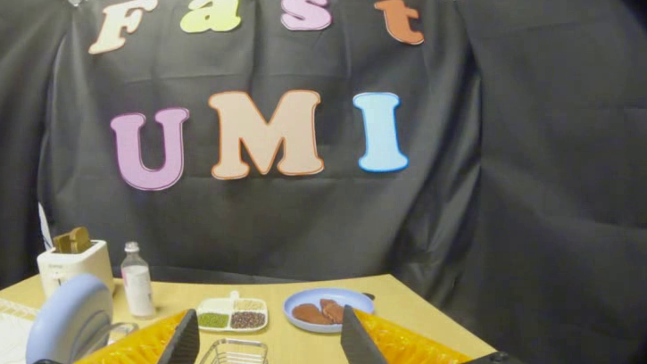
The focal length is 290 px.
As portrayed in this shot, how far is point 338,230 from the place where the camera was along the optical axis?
3.174ft

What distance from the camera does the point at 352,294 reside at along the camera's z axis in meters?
0.681

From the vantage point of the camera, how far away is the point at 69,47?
0.779 m

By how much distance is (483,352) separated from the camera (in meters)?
0.403

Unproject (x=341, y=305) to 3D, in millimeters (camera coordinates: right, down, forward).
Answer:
(52, 335, 641)

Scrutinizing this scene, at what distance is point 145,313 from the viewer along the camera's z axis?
48.8 cm

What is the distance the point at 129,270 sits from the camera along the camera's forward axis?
48.8 cm

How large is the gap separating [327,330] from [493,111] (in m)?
1.007

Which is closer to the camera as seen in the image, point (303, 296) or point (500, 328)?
point (303, 296)

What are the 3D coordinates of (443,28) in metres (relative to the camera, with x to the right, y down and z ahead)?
(0.553, -0.760, 1.032)

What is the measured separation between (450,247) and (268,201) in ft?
2.223

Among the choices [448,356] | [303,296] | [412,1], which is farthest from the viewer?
[412,1]

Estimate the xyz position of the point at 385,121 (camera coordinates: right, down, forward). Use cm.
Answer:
(22.5, -24.2, 99.8)

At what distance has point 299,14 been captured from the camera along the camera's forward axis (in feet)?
3.273

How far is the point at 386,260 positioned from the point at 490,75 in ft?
2.980

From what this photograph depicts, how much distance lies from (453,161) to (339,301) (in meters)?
0.697

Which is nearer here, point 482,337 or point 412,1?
point 482,337

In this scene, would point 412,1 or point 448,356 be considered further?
point 412,1

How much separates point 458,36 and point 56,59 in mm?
1727

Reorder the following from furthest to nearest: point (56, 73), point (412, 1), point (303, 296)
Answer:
point (412, 1)
point (56, 73)
point (303, 296)

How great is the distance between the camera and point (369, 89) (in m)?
1.009

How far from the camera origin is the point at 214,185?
3.064 ft

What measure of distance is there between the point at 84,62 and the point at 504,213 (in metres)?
1.771
